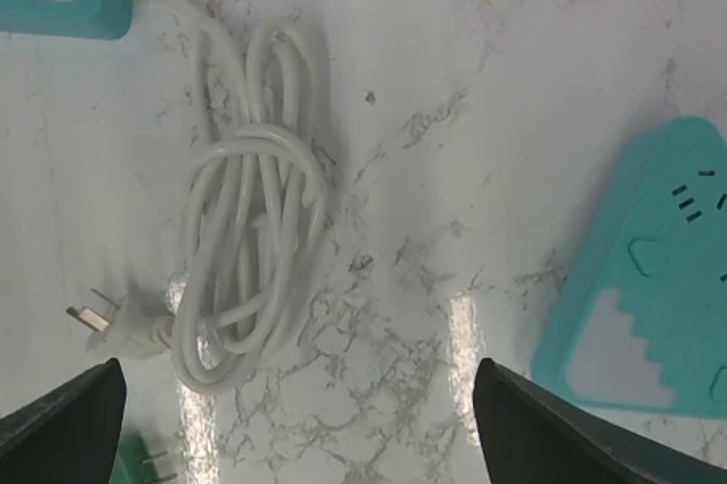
If the two vertical halves of the frame changed places, would the teal power strip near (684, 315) be found to the left of the centre line? -> yes
Which edge of the teal power strip, left or right as the camera sees it, should a person grab to hold it at the end nearest the gripper? -> left
